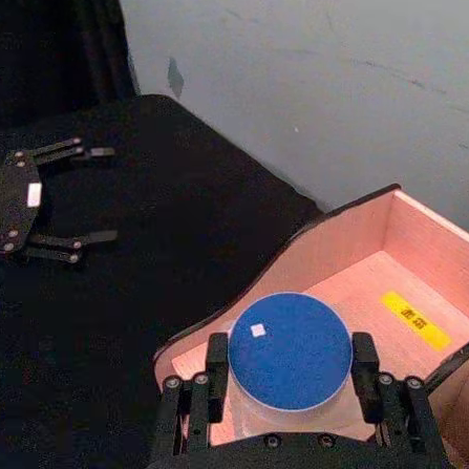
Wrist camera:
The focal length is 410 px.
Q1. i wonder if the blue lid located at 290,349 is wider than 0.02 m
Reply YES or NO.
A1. YES

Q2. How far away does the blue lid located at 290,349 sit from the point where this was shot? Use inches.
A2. Roughly 6.0 in

